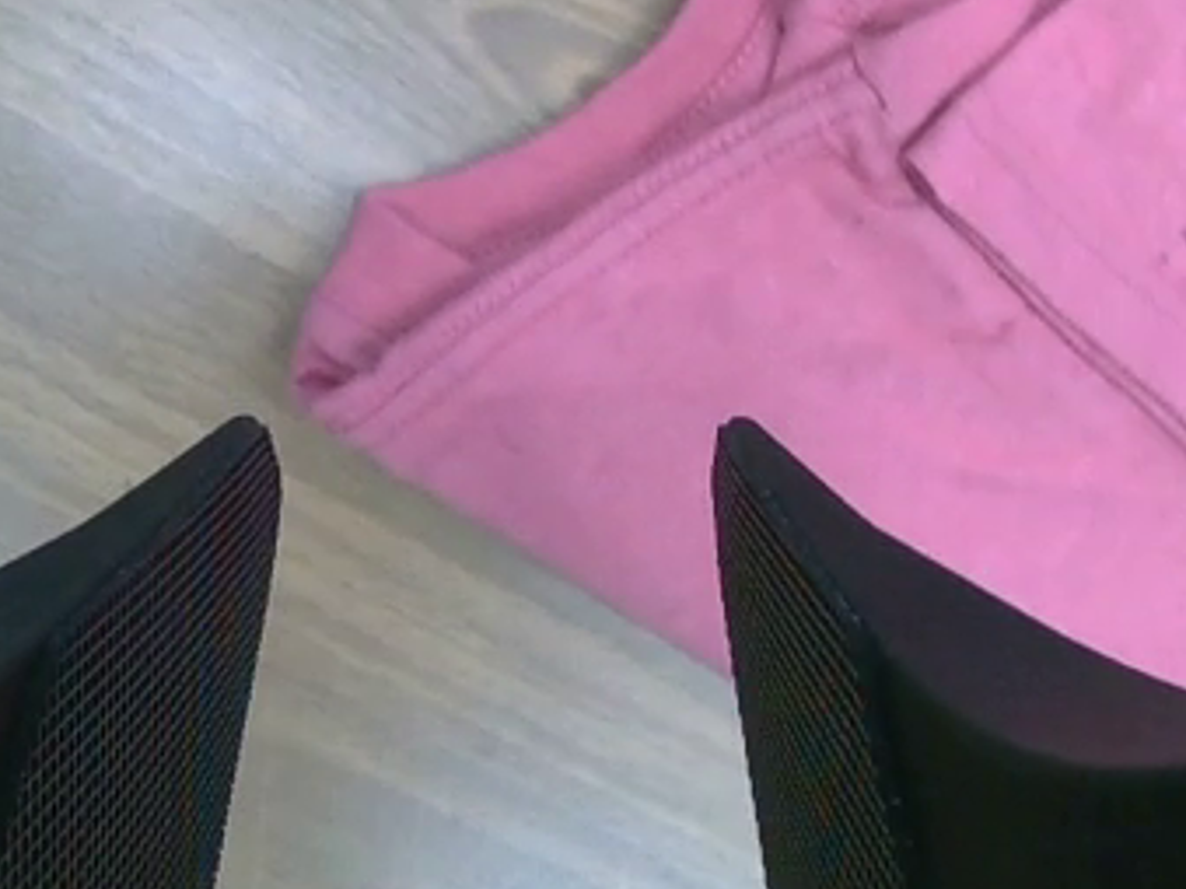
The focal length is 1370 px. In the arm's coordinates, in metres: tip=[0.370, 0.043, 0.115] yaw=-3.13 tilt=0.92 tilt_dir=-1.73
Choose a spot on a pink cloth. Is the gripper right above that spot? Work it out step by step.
Pink cloth: at (1145, 187)
Spot straight below the gripper: (389, 379)
Error right in the picture ≈ 0.156 m
Error up in the picture ≈ 0.036 m
Picture right, in the arm's axes = (cos(yaw), sin(yaw)) = (cos(-3.13), sin(-3.13)) = (-1.000, -0.012)
Picture up, in the arm's axes = (-sin(yaw), cos(yaw)) = (0.012, -1.000)
Move = error right × picture right + error up × picture up = 0.156 × (-1.000, -0.012) + 0.036 × (0.012, -1.000) = (-0.156, -0.038) m
Goal = tip + move = (0.370, 0.043) + (-0.156, -0.038) = (0.214, 0.005) m
Length of the move = √((-0.156)² + (-0.038)²) = 0.161 m
Lined up (within 0.02 m)? 0.161 ≥ 0.02, so no
